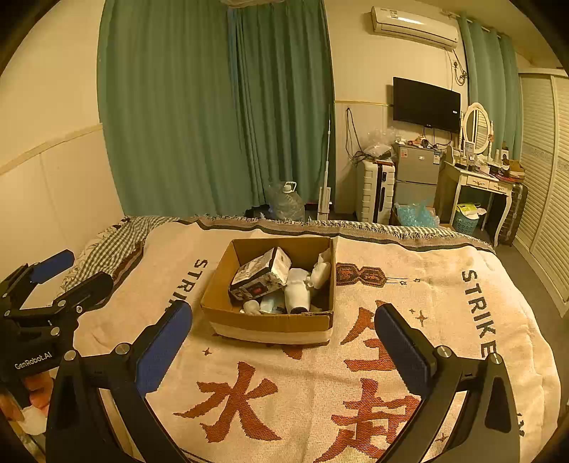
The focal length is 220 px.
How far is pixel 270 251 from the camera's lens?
446mm

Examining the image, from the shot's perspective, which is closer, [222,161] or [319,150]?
[222,161]

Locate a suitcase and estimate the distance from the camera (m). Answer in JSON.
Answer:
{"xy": [377, 189], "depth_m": 1.643}

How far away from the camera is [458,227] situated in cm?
152.2

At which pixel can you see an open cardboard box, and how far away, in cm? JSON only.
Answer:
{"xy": [270, 322], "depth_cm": 31.7}

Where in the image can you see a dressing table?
(480, 182)

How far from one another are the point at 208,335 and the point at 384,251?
1.567 ft

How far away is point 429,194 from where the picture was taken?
5.063 feet

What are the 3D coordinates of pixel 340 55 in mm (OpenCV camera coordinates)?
(528, -1710, 1459)

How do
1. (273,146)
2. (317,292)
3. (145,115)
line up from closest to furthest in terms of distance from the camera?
(317,292), (145,115), (273,146)

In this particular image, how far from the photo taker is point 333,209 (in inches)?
88.90

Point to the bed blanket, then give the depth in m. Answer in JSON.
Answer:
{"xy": [427, 285], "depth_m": 0.425}

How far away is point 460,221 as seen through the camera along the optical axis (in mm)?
1496

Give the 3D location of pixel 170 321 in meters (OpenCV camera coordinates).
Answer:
(-0.051, 0.037, 0.084)

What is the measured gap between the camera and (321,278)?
402mm

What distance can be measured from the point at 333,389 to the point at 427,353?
0.967 feet

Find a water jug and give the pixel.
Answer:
[286, 201]

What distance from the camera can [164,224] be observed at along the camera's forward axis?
0.719 m

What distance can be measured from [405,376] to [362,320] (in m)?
0.352

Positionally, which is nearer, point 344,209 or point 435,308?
point 435,308

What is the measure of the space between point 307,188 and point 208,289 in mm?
2063

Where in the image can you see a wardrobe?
[548,178]

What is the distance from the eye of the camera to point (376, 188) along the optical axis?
1.638m
